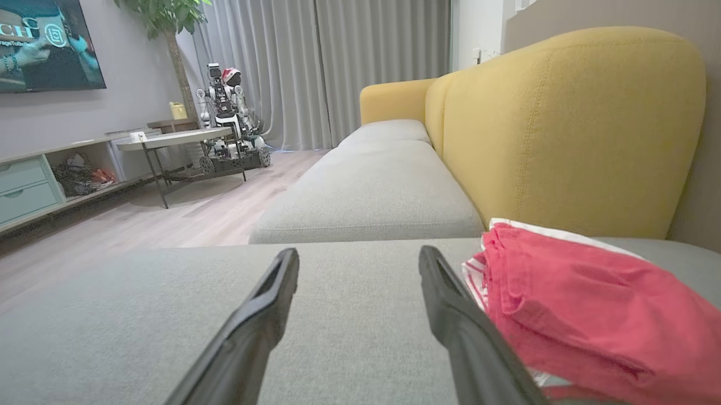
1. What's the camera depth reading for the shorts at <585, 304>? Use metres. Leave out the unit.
0.2
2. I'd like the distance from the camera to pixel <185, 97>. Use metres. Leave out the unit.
3.3
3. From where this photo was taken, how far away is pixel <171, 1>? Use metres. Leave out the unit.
2.9
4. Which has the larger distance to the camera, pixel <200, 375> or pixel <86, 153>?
pixel <86, 153>
